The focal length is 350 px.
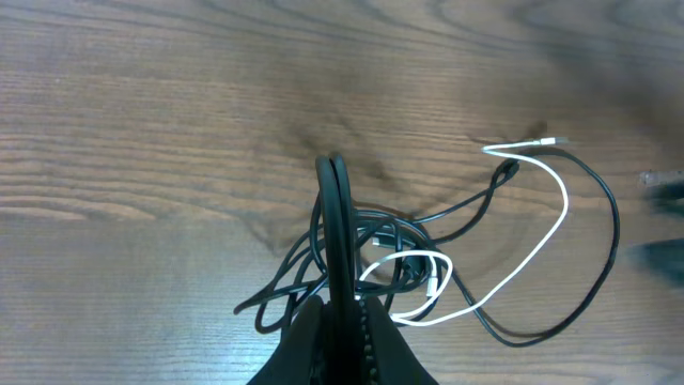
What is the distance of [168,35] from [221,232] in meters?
0.210

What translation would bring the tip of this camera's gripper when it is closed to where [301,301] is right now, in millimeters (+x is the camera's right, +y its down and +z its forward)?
(-40, 70, 239)

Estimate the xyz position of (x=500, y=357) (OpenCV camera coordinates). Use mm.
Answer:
(165, 174, 363)

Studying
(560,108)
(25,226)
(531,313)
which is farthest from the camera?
(560,108)

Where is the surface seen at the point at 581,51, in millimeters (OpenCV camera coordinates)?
(297, -176, 429)

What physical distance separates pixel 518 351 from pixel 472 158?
0.696ft

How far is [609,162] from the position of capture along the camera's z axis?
41.4 cm

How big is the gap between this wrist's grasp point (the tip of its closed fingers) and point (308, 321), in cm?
2.0

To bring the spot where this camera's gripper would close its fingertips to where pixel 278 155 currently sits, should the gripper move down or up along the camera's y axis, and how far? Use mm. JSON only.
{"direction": "up", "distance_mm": 72}

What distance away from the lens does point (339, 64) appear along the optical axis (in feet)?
1.242

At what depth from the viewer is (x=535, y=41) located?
42.1 centimetres

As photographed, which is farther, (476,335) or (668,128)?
(668,128)

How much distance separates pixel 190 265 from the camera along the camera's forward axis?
0.330 metres

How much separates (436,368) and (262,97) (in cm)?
33.1

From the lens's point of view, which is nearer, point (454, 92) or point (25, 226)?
point (25, 226)

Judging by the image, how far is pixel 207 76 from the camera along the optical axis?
0.355 m

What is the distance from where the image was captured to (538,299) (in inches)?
14.87

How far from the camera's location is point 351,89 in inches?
14.84

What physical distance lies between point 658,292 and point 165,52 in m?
0.610

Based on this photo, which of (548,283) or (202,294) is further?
(548,283)

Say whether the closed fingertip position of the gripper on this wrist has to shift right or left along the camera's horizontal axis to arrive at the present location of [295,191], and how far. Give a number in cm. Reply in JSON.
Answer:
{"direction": "left", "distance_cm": 4.9}

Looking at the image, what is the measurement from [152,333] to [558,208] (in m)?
0.444

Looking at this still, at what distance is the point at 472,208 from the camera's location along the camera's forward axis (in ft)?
1.247

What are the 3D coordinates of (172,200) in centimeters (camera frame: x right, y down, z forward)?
(-16.6, 0.7, 33.5)

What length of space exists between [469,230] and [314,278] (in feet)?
0.571

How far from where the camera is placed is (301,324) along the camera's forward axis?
75 millimetres

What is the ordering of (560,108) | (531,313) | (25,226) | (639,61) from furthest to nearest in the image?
(639,61) → (560,108) → (531,313) → (25,226)
